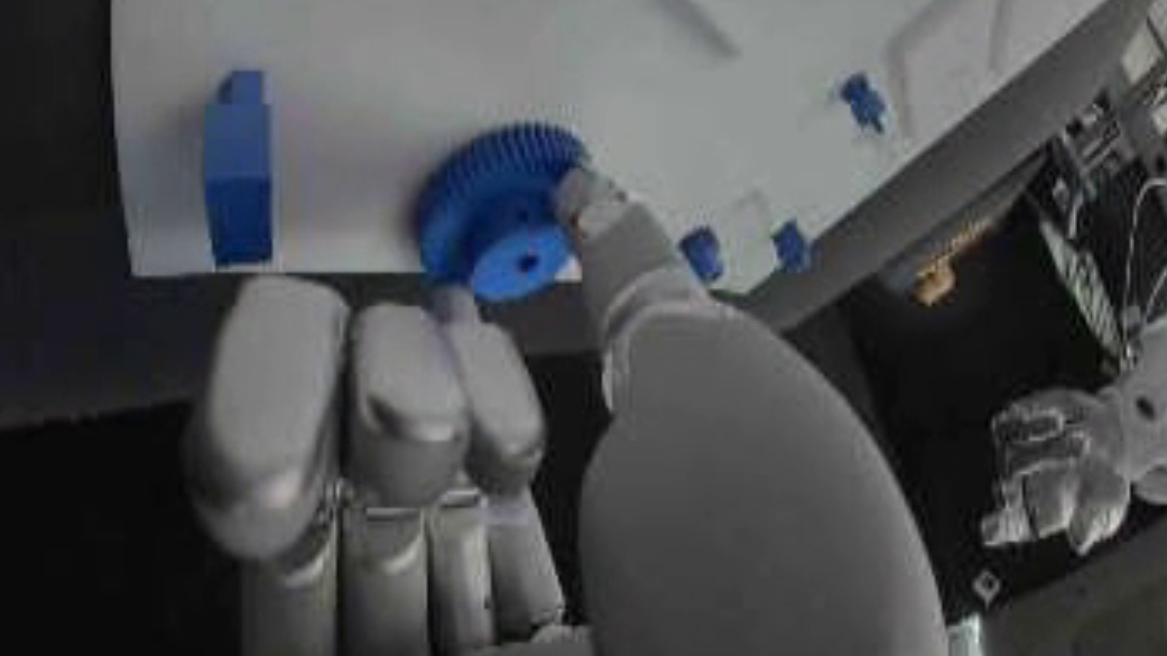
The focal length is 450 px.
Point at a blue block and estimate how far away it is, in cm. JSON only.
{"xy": [243, 169], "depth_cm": 6.3}
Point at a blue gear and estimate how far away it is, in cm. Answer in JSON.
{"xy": [496, 210], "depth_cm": 12.0}
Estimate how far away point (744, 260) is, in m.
0.294
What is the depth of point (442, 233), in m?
0.122
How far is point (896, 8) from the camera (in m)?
0.118
